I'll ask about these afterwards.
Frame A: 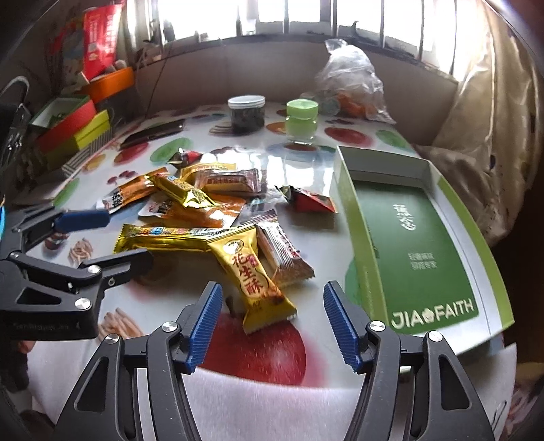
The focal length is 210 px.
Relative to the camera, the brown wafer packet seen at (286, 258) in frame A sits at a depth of 15 cm.
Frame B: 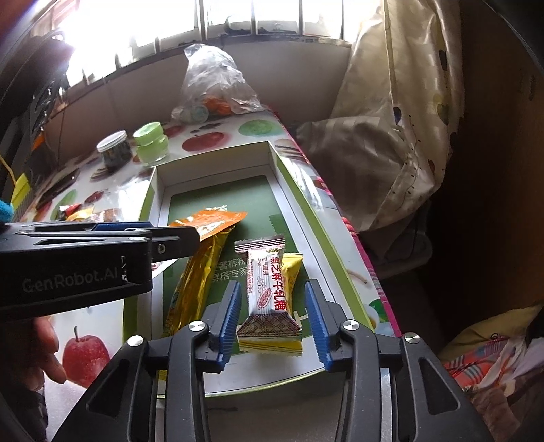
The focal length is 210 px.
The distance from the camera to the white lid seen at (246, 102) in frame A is 32 cm.
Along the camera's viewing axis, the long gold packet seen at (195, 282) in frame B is 14 cm out.
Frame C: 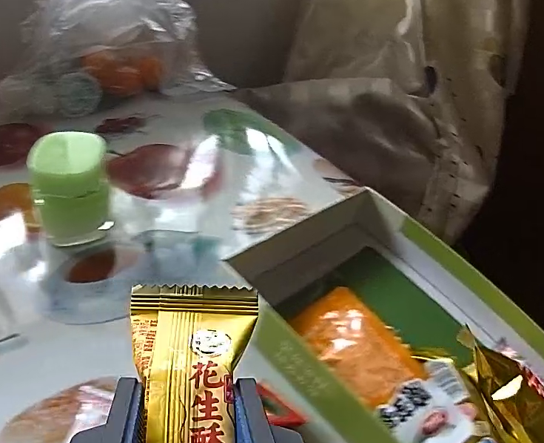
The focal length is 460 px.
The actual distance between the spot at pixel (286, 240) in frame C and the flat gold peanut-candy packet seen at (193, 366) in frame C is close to 19 cm.
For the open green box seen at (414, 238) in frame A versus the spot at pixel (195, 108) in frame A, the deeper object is the spot at pixel (195, 108) in frame A.
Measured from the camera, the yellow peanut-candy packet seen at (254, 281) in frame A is 14 cm away.
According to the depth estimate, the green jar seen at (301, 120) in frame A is 30 cm from the camera.
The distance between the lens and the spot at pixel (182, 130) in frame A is 40 cm.
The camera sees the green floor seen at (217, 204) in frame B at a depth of 22 cm.
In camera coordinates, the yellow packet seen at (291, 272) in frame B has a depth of 15 cm.
